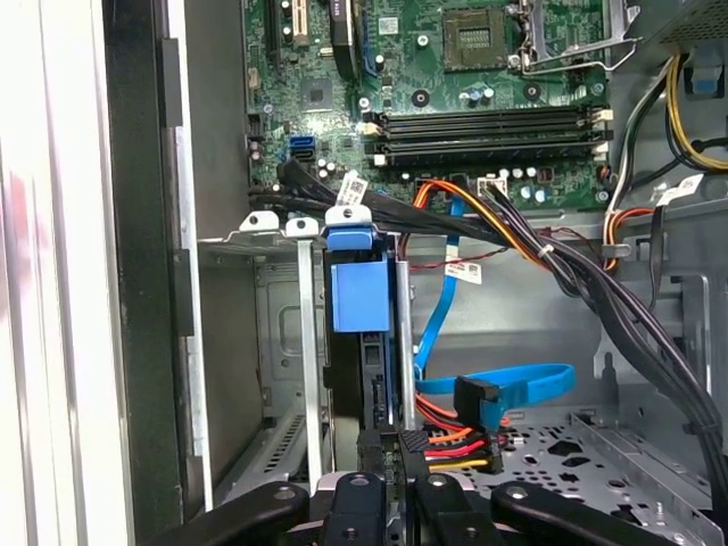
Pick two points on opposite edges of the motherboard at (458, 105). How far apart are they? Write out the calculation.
Actual span ≈ 24.4 cm
Endpoints: (248, 105), (606, 105)
Span in the image = 606 - 248 = 358 px
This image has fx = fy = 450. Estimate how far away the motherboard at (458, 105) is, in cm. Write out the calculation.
Distance from the camera = focal length * actual span / span in the image = 450 * 24.4 / 358 = 30.7 cm
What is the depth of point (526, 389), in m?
0.195
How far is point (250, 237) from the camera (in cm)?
18.5
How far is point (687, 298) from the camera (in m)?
0.298
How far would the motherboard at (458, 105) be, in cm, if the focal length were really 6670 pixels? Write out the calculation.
Distance from the camera = focal length * actual span / span in the image = 6670 * 24.4 / 358 = 454.6 cm
